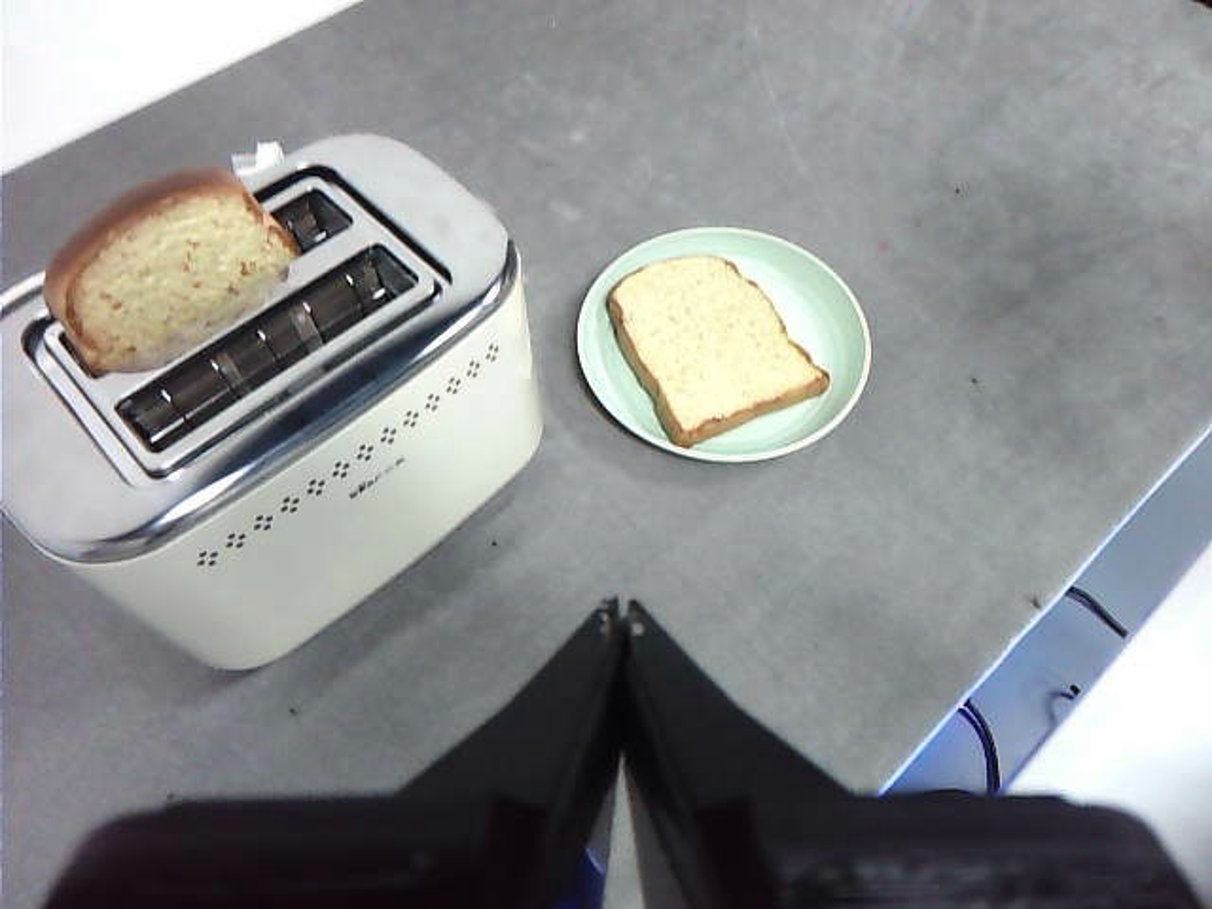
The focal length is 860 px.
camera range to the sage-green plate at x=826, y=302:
63.7cm.
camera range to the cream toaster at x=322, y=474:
39.4cm.
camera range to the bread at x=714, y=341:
59.5cm.
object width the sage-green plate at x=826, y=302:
20.7cm.
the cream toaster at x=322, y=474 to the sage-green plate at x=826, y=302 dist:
39.7cm.
